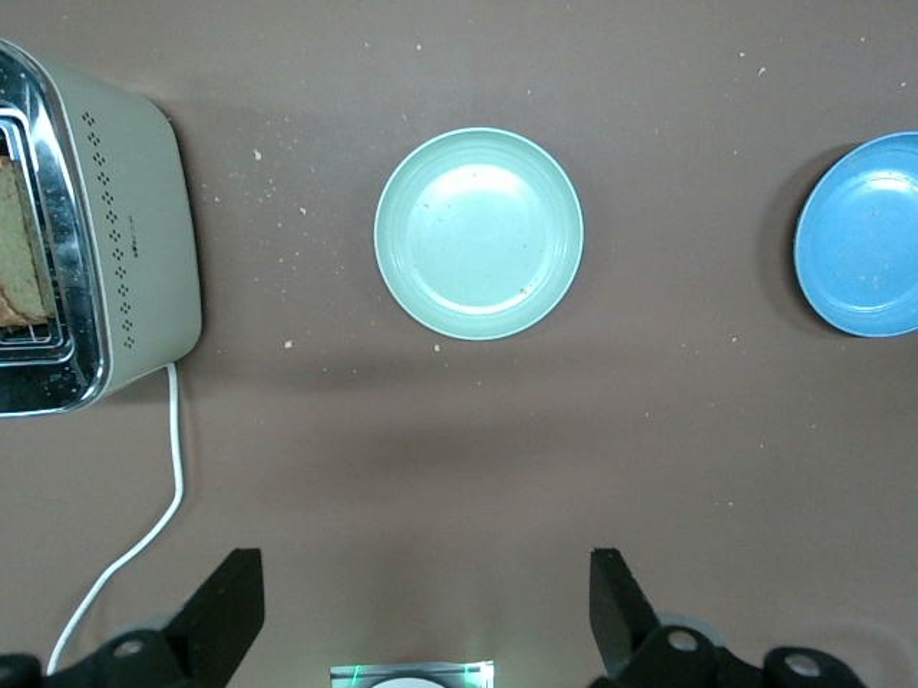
Could the gripper sweep through the whole left half of the photo and hit the toaster?
A. no B. yes
B
Placing a thin print of this photo face up on a lightbox and looking down, which side would the toaster appear on: right or left?
A. left B. right
A
